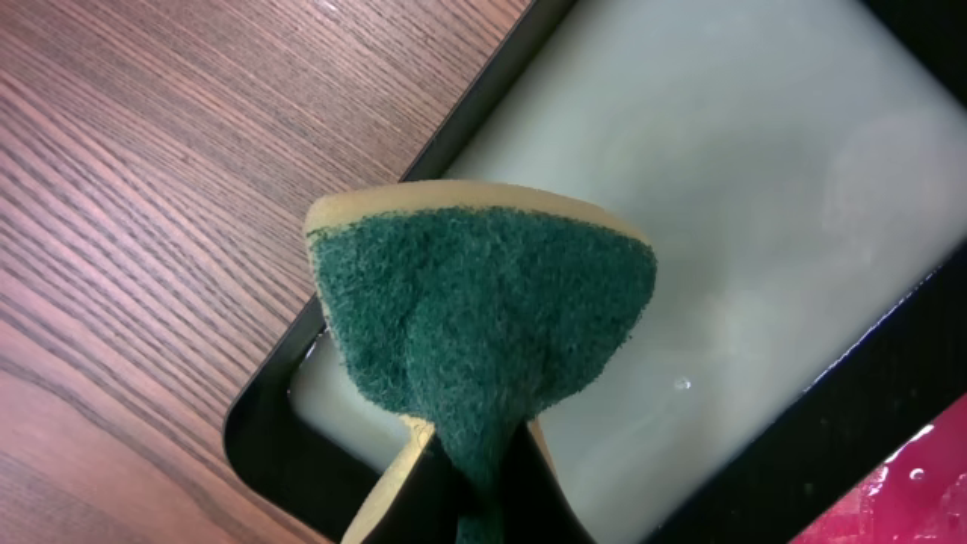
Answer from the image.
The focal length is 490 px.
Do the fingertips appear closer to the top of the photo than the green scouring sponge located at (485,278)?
no

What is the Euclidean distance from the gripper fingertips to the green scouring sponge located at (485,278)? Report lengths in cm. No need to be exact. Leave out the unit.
4

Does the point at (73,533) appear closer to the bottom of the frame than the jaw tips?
yes

